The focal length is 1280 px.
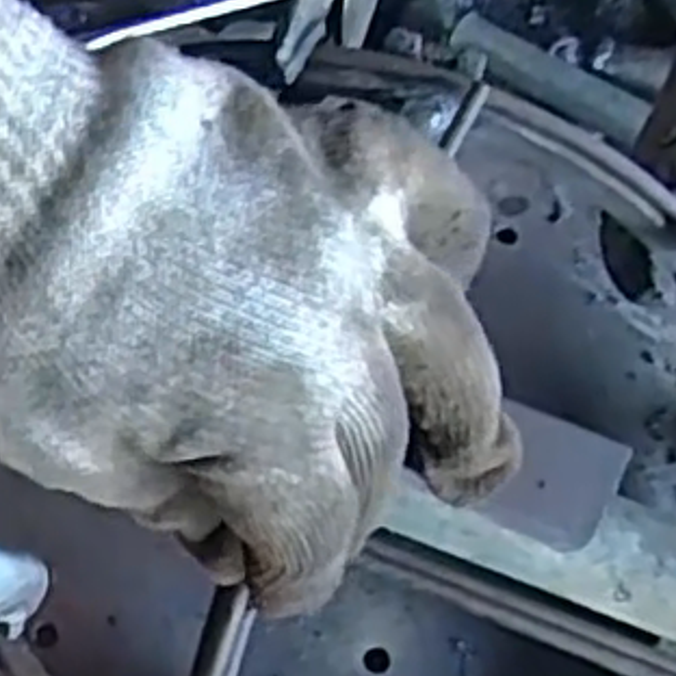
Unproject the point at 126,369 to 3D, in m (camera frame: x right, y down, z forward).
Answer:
(-0.040, 0.006, 0.240)

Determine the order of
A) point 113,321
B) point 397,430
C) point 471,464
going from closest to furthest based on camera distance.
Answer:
point 113,321, point 397,430, point 471,464

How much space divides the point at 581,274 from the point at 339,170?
216 mm

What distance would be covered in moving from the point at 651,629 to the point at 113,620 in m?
0.154

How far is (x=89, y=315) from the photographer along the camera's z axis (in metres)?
0.238

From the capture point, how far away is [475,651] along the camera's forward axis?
1.315ft

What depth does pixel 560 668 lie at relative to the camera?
0.393m

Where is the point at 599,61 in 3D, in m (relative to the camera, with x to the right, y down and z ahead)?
(0.102, -0.108, 0.506)

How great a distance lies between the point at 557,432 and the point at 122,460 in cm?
11.6

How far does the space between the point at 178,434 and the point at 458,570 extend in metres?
0.163

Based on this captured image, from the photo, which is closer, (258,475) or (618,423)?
(258,475)

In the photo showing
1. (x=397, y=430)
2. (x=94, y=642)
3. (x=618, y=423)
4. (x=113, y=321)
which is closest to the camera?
(x=113, y=321)

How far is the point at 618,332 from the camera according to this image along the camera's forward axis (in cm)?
46.4

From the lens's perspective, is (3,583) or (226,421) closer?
(226,421)

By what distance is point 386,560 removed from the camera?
0.397 meters

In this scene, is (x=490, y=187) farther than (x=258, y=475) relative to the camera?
Yes

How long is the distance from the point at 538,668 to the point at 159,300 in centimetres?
20.6

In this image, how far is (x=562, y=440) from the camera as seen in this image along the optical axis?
32.8cm

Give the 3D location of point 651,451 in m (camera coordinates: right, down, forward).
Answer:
(0.102, 0.036, 0.446)

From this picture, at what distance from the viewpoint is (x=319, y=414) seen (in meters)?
0.256

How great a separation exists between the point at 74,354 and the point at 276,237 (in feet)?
0.149

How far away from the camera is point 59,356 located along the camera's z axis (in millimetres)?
240

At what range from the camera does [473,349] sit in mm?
296
